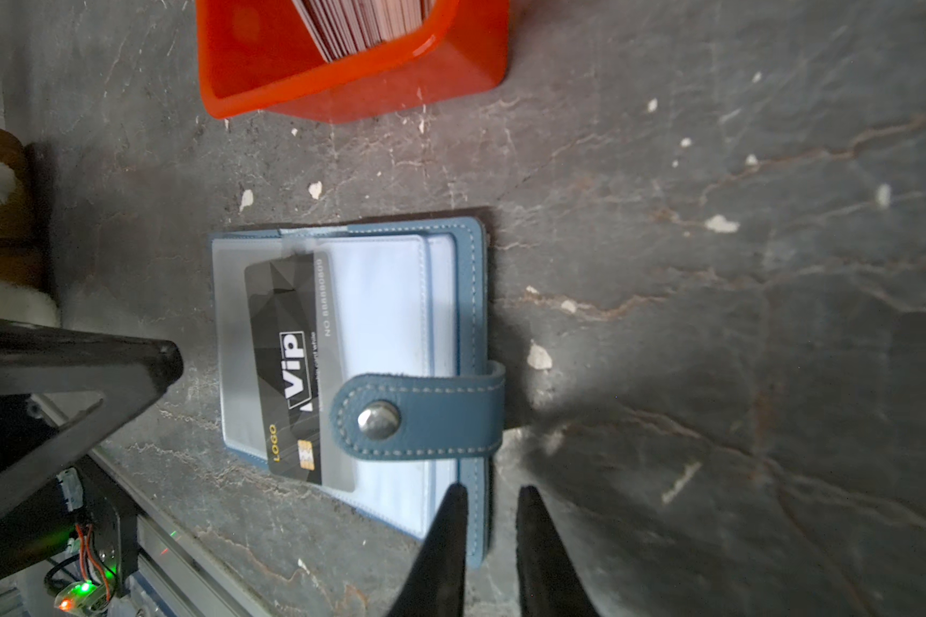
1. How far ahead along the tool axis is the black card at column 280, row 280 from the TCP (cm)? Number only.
7.0
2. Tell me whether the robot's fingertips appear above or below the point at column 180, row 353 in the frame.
below
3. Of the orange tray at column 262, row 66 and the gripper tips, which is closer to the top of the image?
the orange tray at column 262, row 66
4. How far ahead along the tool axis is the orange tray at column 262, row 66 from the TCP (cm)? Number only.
7.6
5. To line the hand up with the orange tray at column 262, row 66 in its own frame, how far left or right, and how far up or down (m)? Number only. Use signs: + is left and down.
[0.074, -0.098]
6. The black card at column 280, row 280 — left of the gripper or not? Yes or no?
yes
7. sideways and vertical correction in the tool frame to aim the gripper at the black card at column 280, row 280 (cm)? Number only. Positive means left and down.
[8.3, -2.8]
